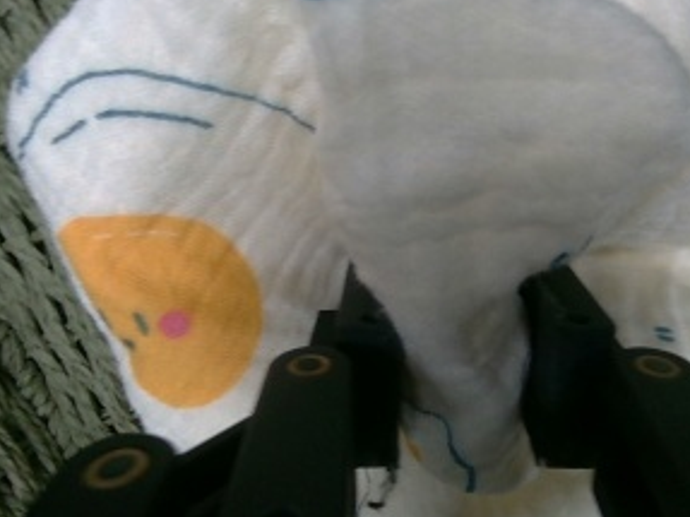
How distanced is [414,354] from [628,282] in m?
0.05

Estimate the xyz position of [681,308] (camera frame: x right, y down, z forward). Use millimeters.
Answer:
(66, 10, 95)

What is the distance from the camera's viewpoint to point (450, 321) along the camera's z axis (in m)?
0.08

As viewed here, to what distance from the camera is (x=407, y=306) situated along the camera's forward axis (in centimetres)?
7.9

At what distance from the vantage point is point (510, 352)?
82mm

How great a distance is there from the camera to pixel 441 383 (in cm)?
8.1

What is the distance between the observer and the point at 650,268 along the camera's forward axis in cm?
9.6

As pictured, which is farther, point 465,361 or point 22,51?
point 22,51

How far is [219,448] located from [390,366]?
0.03 meters

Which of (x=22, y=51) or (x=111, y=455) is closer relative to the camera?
(x=111, y=455)

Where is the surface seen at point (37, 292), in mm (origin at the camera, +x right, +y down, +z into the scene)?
(-89, 10, 162)

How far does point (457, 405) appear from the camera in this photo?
0.268 ft

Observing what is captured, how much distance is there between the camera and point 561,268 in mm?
87

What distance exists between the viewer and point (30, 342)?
17.1cm

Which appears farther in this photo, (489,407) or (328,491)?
(489,407)

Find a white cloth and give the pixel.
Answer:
(474, 203)

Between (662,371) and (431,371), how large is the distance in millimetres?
33
